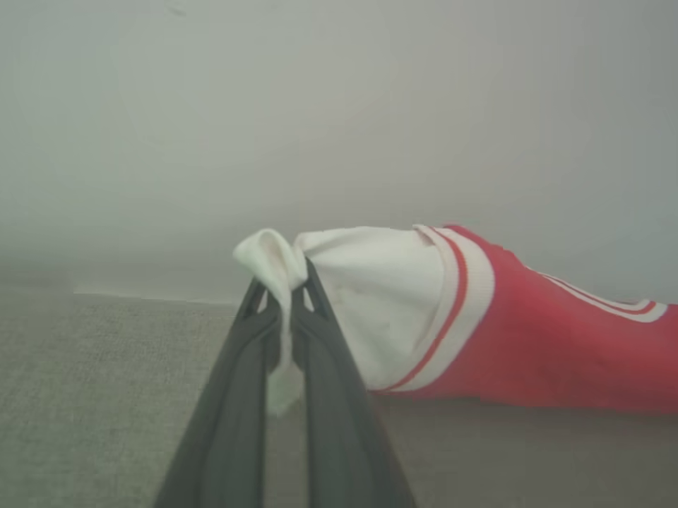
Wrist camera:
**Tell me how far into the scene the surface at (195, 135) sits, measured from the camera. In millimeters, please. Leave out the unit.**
328

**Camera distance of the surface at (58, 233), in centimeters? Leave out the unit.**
31.1

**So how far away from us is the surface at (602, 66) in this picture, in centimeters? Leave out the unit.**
33.6

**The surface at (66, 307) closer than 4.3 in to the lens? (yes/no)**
no

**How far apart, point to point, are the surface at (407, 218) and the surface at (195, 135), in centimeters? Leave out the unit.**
25.2

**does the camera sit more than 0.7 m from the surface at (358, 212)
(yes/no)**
no

